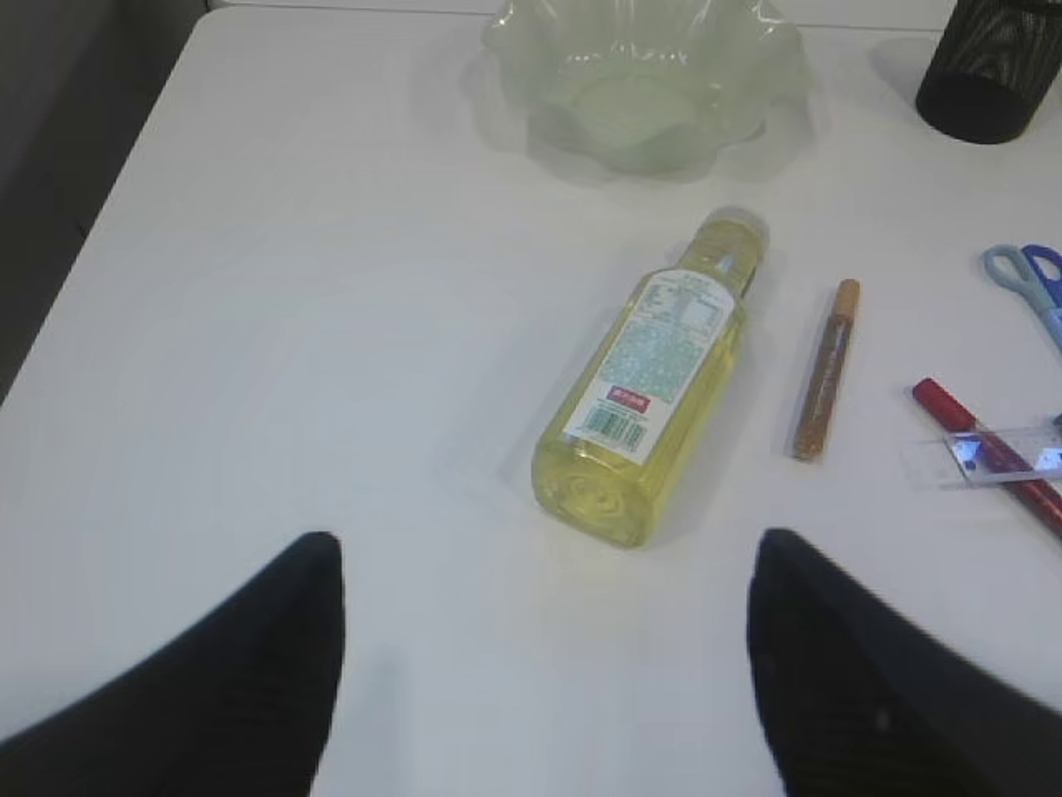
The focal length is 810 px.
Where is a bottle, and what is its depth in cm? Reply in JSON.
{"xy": [614, 449], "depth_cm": 34.5}
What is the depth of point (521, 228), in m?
0.520
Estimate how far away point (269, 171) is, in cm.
54.8
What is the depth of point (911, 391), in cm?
44.7
